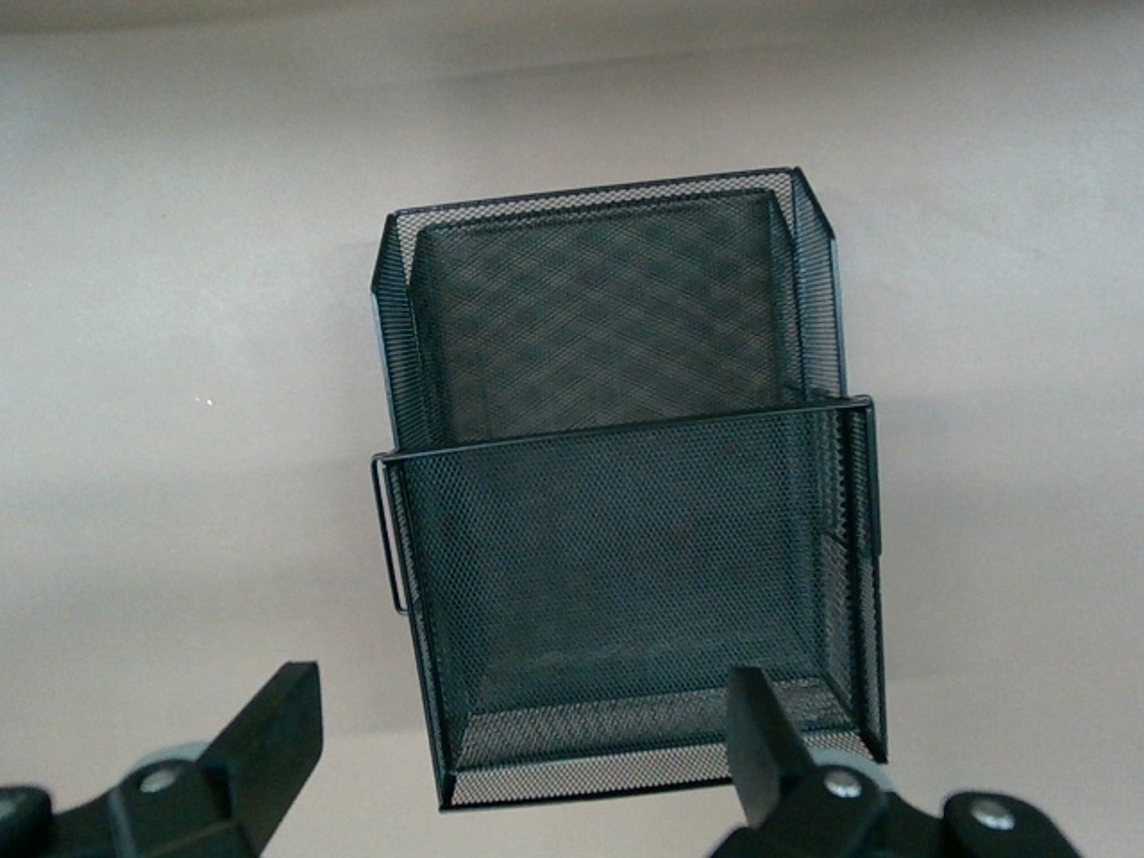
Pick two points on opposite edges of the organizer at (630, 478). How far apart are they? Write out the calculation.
Physical size ~ 37.5 cm
Opposite edges: (596, 190), (660, 789)
Size in the image = sqrt((660 - 596)**2 + (789 - 190)**2) = 602 px
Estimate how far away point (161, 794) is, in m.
0.102
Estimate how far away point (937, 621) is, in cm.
52.0
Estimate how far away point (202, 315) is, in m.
0.487
